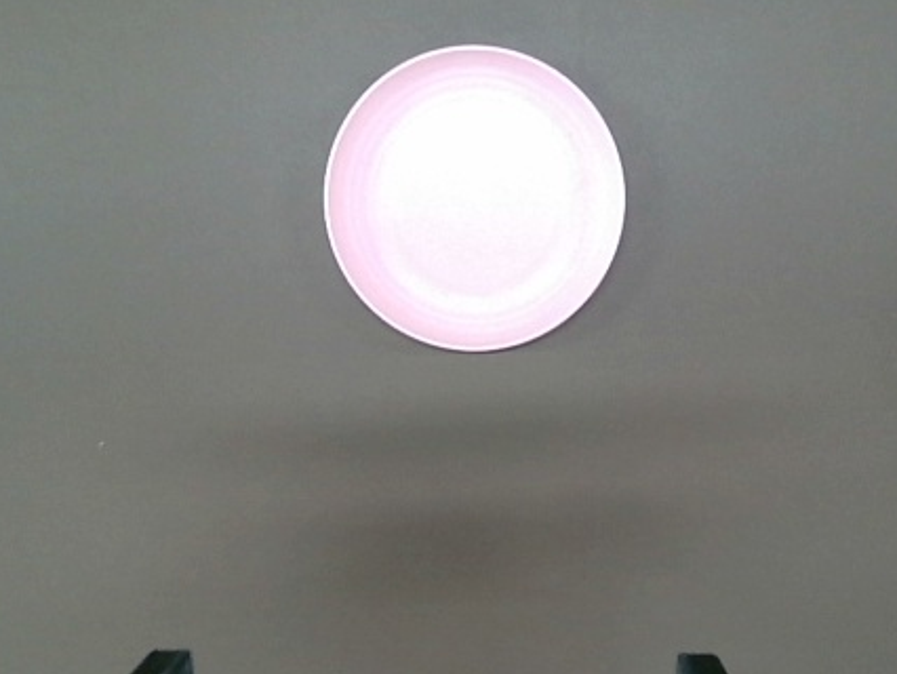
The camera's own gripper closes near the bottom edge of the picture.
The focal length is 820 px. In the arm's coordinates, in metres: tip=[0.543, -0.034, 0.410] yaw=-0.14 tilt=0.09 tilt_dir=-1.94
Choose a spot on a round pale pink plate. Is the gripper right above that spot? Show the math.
Round pale pink plate: pixel (474, 196)
Going straight down, the gripper lands at: (486, 350)
Offset right in the image ~ -0.006 m
Offset up in the image ~ 0.103 m
Image right, in the arm's axes = (cos(yaw), sin(yaw)) = (cos(-0.14), sin(-0.14)) = (0.990, -0.140)
Image up, in the arm's axes = (-sin(yaw), cos(yaw)) = (0.140, 0.990)
Move = offset right * image right + offset up * image up = -0.006 * (0.990, -0.140) + 0.103 * (0.140, 0.990) = (0.008, 0.103) m
Goal = tip + move = (0.543, -0.034) + (0.008, 0.103) = (0.551, 0.069) m
Length of the move = sqrt(0.008**2 + 0.103**2) = 0.103 m
Lined up (within 0.02 m)? 0.103 >= 0.02, so no
